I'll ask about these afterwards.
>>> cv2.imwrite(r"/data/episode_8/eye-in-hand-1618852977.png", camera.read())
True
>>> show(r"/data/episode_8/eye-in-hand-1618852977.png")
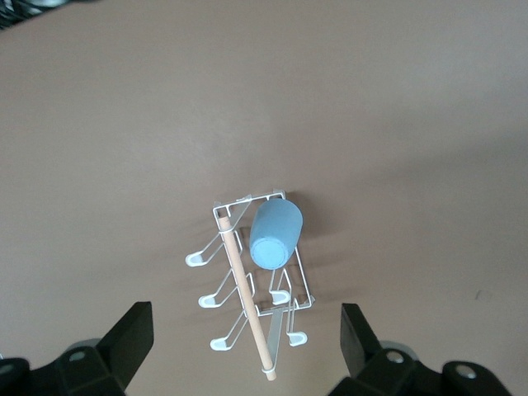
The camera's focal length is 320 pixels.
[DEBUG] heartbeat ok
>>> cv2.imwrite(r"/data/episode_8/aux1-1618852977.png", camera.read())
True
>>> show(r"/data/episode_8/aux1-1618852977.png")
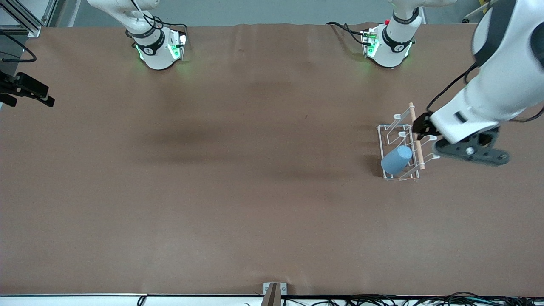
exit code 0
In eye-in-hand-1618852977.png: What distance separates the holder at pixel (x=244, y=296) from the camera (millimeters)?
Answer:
Roughly 433mm.
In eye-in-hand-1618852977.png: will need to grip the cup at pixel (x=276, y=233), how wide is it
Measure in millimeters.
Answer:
Roughly 69mm.
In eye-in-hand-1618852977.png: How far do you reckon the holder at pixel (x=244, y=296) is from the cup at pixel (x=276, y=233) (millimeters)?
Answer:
Roughly 96mm.
